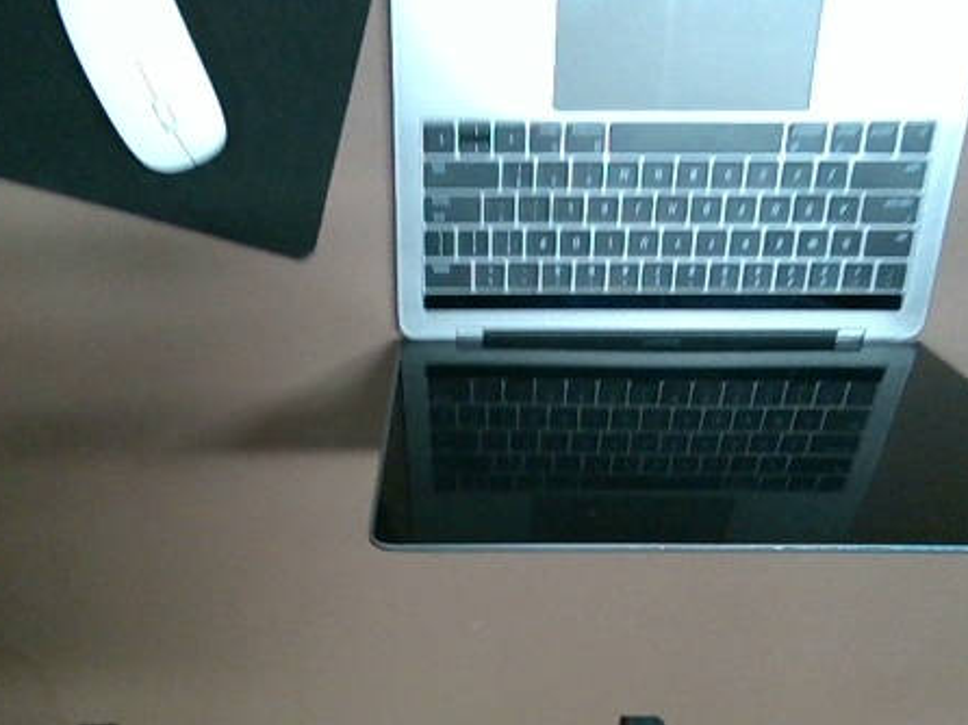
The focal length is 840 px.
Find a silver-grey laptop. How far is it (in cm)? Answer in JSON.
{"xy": [673, 129], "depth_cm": 44.1}
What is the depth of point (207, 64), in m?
0.437
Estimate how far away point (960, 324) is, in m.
0.483
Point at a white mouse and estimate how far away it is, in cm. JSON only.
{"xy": [139, 55], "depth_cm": 41.9}
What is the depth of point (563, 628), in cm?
55.9
